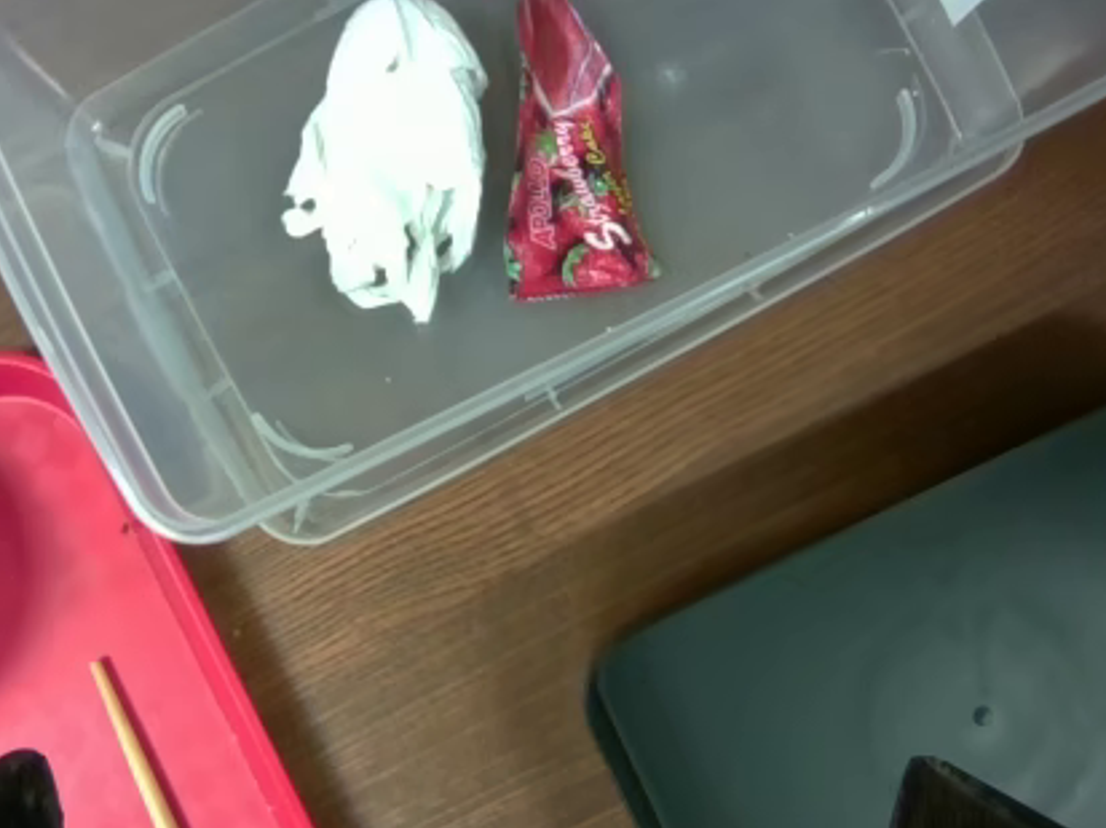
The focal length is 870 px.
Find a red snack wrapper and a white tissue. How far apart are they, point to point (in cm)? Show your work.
Red snack wrapper: pixel (574, 234), depth ≈ 30.8 cm
White tissue: pixel (384, 188), depth ≈ 29.9 cm
Gap across the image ≈ 6.8 cm
Depth gap = 30.8 - 29.9 = 0.9 cm
Distance = √(gap across the image² + depth gap²) = √(6.8² + 0.9²) = 6.9 cm
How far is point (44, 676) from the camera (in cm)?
31.9
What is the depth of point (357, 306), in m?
0.323
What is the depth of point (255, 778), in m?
0.315
